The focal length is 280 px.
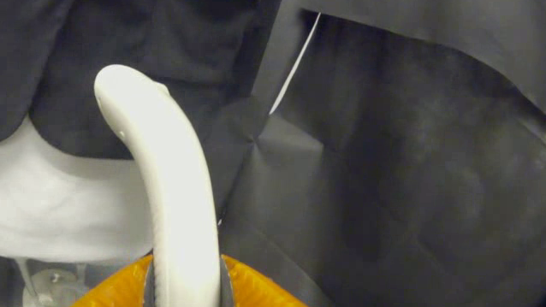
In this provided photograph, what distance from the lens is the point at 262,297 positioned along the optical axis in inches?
3.87

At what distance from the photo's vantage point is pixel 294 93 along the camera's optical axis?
35.85 inches

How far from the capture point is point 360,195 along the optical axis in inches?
27.85

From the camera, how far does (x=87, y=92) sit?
200mm

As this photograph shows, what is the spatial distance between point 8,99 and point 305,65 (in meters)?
0.852

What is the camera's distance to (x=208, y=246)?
0.111 metres

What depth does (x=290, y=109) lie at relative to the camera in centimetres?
92.0

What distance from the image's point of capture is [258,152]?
0.971 metres

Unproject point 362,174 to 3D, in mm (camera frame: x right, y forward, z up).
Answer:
(243, 708, -64)

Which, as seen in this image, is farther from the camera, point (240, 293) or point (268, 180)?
point (268, 180)

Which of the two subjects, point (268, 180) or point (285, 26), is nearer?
point (285, 26)

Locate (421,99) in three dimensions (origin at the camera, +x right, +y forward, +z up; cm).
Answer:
(36.9, 57.7, 13.8)

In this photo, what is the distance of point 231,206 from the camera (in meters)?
1.048

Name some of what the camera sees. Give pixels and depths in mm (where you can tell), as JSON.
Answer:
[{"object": "white mannequin torso", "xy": [22, 197], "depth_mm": 194}, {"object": "thin white cord", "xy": [297, 61]}, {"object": "black jacket", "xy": [82, 0], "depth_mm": 154}]

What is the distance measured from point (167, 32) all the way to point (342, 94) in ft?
2.067

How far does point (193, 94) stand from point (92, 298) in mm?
243

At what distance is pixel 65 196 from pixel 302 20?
34.23 inches
